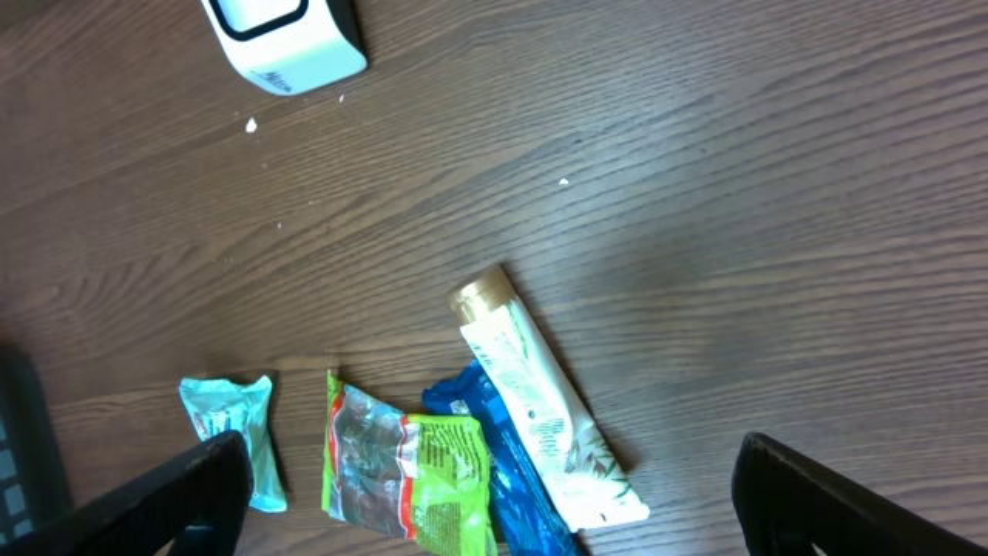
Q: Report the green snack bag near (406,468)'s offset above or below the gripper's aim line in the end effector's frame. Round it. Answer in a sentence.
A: Moving 9 in down aligns it.
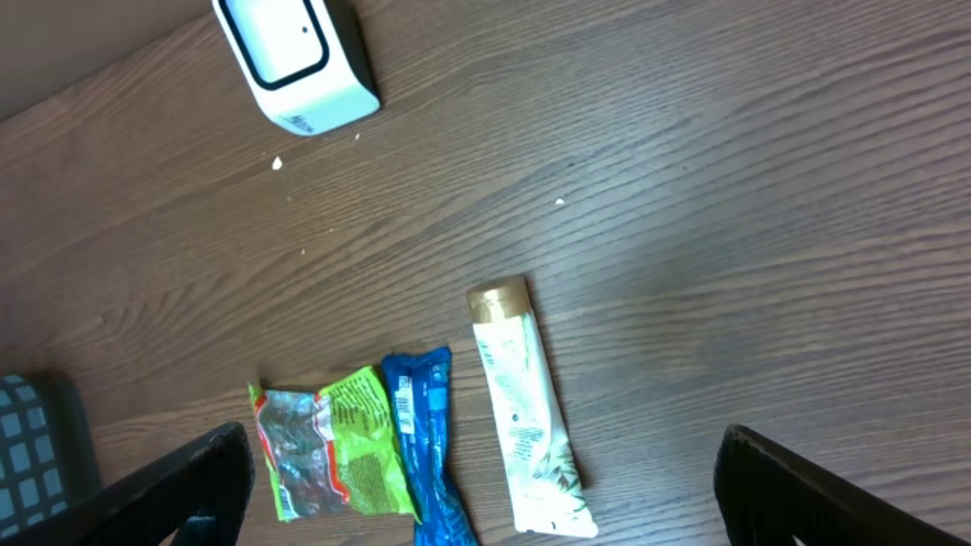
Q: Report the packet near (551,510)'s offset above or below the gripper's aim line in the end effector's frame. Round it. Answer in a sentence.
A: Moving 10 in down aligns it.
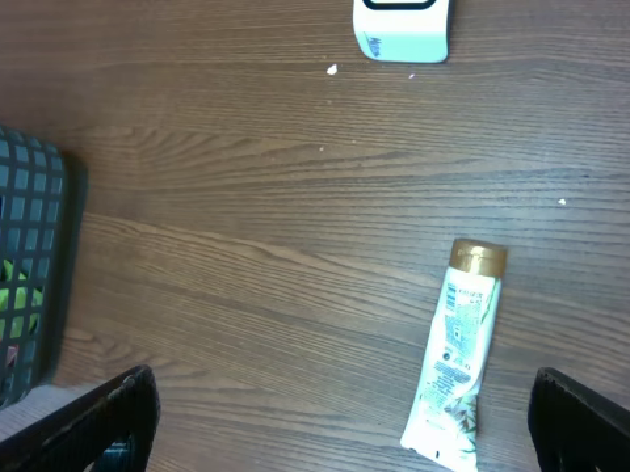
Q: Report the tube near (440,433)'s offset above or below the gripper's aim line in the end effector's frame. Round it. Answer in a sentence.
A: Moving 10 in down aligns it.
